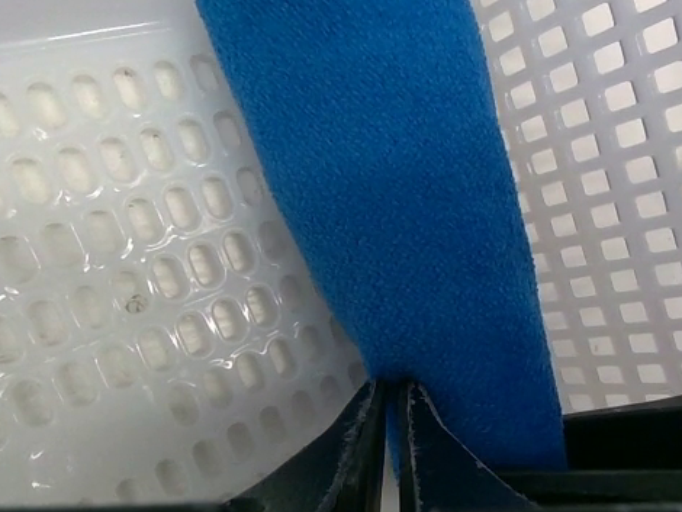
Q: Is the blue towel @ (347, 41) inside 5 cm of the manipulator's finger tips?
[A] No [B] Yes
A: A
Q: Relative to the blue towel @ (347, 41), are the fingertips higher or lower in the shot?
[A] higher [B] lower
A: B
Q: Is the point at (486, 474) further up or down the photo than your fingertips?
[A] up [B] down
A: B
